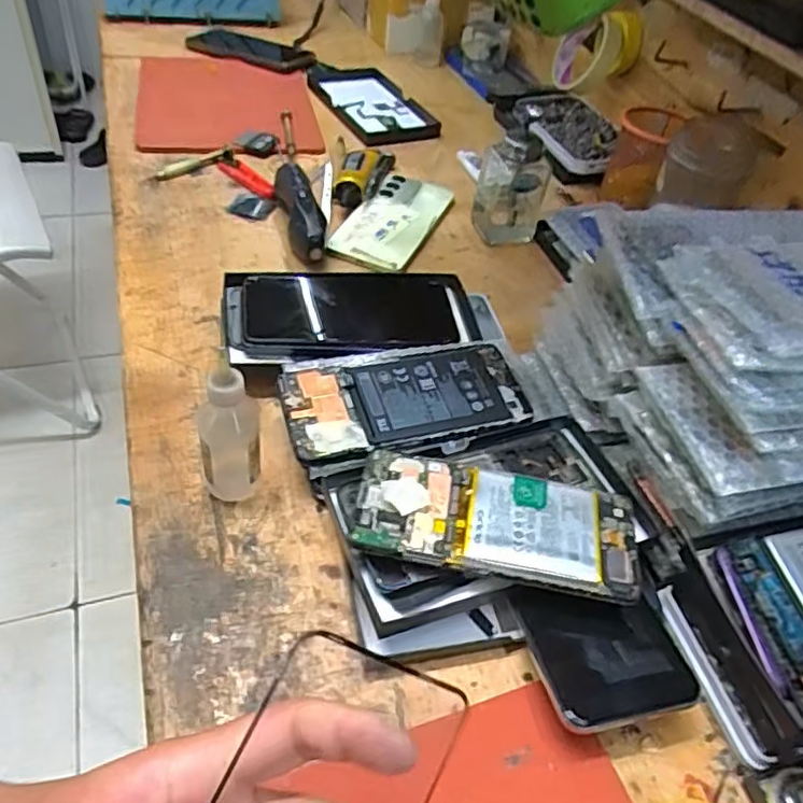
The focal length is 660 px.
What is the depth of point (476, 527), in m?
0.365
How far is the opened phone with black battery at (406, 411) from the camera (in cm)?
44.8
